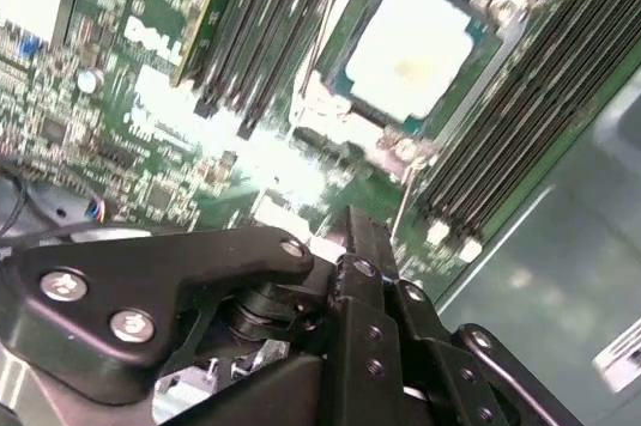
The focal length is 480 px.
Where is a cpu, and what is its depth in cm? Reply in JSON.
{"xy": [416, 52], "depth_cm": 20.2}
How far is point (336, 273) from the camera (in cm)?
12.3
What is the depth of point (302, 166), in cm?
24.0
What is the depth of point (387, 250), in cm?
15.4
